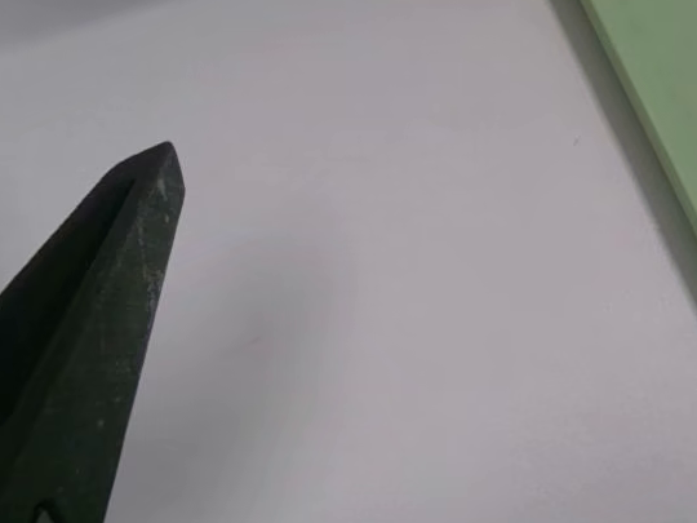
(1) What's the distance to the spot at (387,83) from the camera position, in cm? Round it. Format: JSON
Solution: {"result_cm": 29}
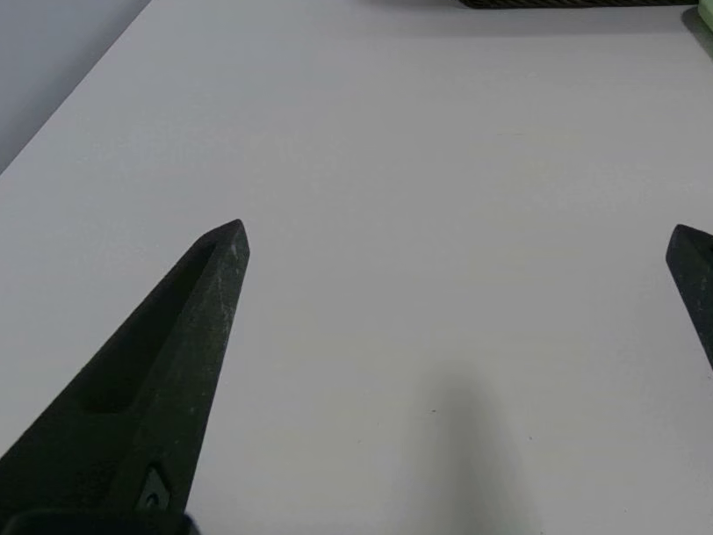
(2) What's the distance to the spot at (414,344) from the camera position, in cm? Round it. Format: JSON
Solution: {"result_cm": 21}
